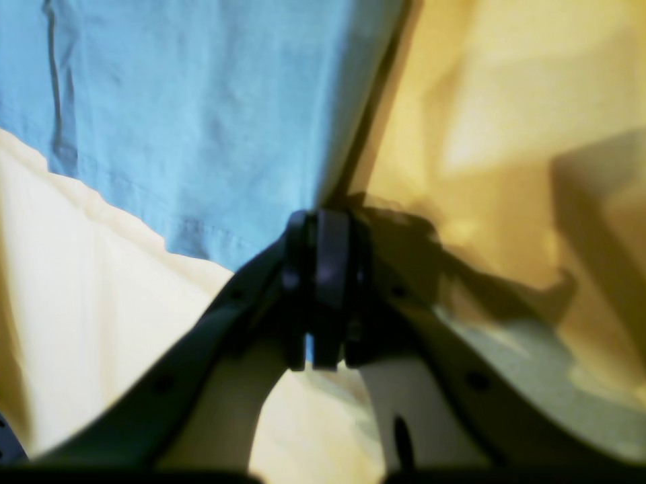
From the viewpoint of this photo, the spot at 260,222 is 0.139 m away.
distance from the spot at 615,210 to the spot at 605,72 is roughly 0.030 m
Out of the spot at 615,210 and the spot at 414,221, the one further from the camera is the spot at 414,221.
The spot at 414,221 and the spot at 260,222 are 0.058 m apart.
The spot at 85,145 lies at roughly 0.202 m from the camera.
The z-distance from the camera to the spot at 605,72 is 0.079 m.
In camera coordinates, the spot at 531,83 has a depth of 0.087 m.
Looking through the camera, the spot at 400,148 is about 0.113 m away.
